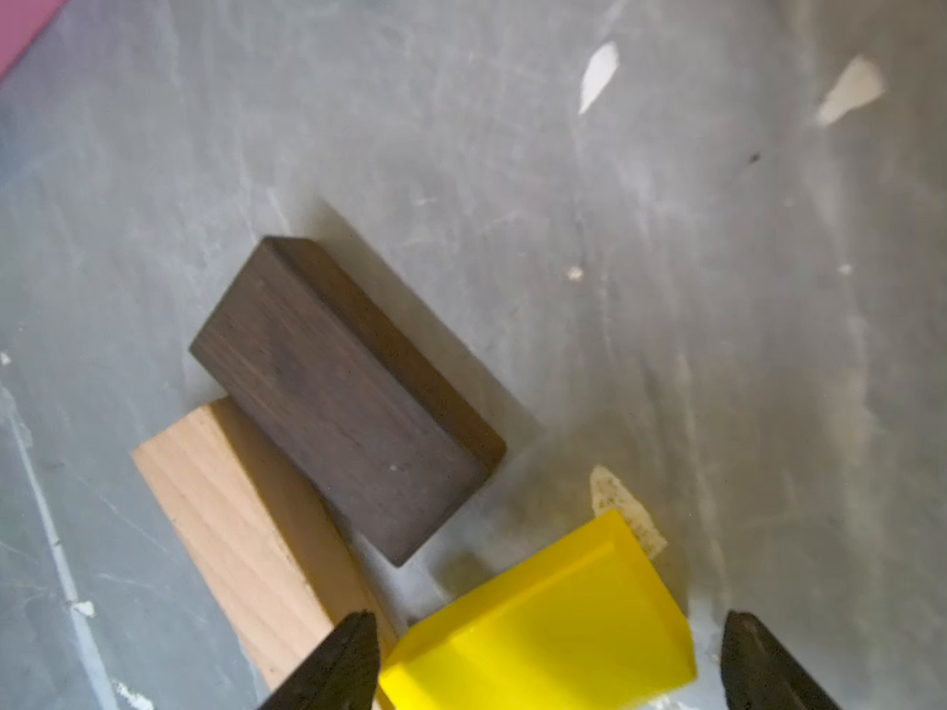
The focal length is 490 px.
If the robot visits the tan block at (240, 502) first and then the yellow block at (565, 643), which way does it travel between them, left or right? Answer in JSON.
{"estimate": "right"}
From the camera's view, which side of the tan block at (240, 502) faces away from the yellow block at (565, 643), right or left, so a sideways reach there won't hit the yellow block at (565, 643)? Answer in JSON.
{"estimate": "left"}
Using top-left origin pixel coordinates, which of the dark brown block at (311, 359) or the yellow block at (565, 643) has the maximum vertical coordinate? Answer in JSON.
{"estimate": "the yellow block"}
